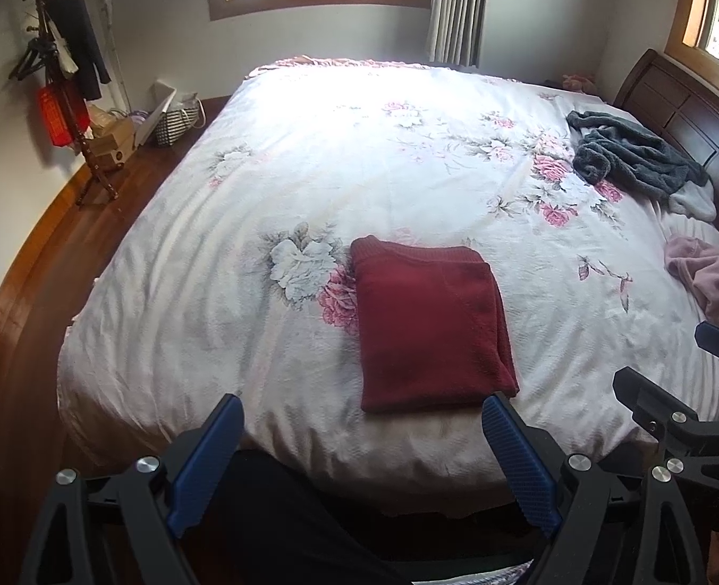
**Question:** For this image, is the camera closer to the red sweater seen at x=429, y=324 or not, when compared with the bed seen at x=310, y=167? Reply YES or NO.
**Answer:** YES

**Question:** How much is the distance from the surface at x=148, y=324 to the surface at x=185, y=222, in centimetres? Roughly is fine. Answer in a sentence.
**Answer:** The direct distance between the surface at x=148, y=324 and the surface at x=185, y=222 works out to 27 cm.

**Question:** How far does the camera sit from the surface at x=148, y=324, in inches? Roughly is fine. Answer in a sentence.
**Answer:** The z-distance from the camera to the surface at x=148, y=324 is 20 in.

